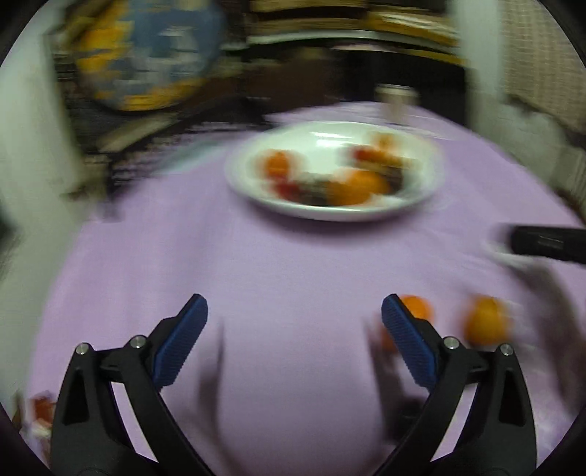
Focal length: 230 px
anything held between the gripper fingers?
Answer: No, there's nothing held between the fingers.
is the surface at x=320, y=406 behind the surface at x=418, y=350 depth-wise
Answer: Yes
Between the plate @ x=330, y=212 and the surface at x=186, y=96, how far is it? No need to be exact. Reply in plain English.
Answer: Roughly 373 mm in a straight line.
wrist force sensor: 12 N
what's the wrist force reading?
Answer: The wrist force sensor reads 12 N.
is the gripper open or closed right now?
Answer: The gripper is open, with its two fingers spread apart.
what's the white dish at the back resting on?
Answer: The white dish is on a table with a light purple surface.
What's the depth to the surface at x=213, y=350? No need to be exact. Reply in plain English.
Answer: The depth is 139 mm.
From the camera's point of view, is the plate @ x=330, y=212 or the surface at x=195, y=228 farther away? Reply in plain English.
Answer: I'd go with the surface at x=195, y=228.
